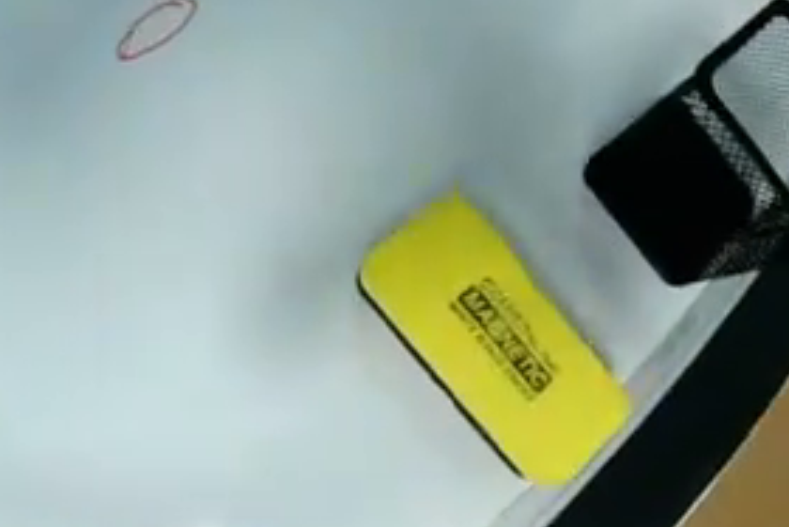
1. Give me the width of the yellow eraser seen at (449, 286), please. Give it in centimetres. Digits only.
5.0
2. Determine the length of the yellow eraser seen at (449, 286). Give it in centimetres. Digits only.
11.0
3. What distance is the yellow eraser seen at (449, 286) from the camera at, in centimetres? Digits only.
20.9
